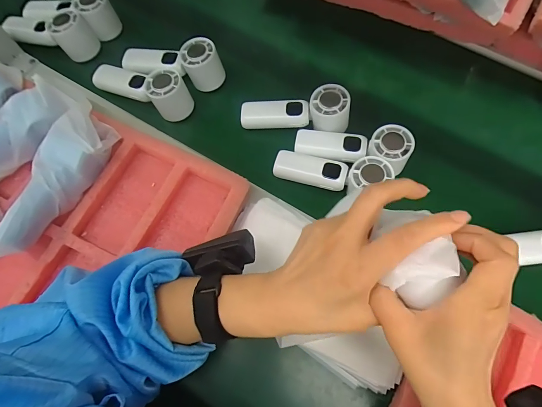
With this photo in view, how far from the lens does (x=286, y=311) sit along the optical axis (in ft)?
0.83

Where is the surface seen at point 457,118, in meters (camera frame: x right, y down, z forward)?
(0.361, -0.165, 0.626)

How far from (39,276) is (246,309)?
27.4cm

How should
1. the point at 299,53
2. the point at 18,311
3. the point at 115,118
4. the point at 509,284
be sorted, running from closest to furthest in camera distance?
the point at 509,284, the point at 18,311, the point at 115,118, the point at 299,53

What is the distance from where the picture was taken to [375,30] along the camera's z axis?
592mm

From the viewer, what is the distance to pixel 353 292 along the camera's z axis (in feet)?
0.74

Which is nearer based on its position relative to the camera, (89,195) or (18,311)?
(18,311)

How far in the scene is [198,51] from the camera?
1.528 feet

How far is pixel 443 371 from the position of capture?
0.22 meters

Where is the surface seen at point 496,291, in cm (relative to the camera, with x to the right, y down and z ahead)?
(14.5, 5.7, 20.7)

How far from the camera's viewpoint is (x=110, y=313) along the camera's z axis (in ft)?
0.92

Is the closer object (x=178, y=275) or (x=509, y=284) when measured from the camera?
(x=509, y=284)

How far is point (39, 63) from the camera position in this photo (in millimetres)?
530

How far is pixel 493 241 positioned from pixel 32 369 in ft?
1.03

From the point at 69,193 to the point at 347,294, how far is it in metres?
0.36

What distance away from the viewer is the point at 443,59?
1.955ft

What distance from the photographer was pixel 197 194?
431 mm

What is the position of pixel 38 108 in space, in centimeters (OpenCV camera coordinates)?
(-29.9, -12.2, 41.6)

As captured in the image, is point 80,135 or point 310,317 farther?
point 80,135

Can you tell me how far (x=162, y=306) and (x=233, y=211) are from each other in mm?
154

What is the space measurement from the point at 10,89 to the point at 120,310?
373mm

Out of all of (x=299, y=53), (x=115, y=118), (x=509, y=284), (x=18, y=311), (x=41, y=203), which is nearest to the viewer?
(x=509, y=284)

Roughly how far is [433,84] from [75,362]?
0.68 meters
